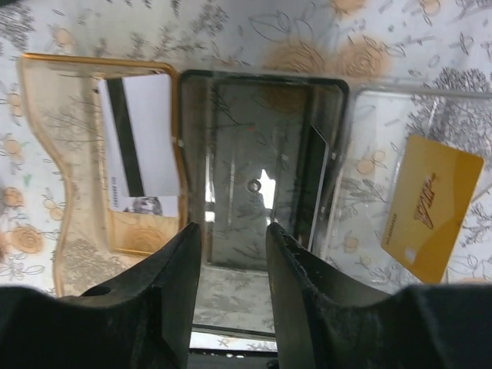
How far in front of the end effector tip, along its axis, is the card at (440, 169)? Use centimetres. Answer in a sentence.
The forward offset of the card at (440, 169) from the gripper's fingertips along the gripper's pointing direction is 5.0 centimeters.
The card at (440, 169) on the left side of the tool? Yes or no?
No.
